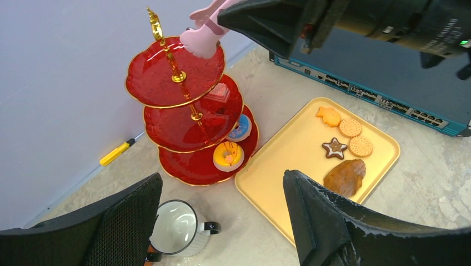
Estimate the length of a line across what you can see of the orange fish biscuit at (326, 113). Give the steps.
Physical span ≈ 5.8 cm
Edge pixels: (319, 108), (339, 123)
Apparent span = √((339 - 319)² + (123 - 108)²) = 25 px
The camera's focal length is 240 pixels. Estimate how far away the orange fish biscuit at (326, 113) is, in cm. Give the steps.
Depth = focal length × physical span / apparent span = 240 × 5.8 / 25 = 55.7 cm
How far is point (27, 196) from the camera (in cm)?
52.2
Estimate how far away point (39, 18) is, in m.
0.373
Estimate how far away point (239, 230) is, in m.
0.468
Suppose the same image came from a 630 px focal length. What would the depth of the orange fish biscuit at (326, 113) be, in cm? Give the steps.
Depth = focal length × physical span / apparent span = 630 × 5.8 / 25 = 146.2 cm
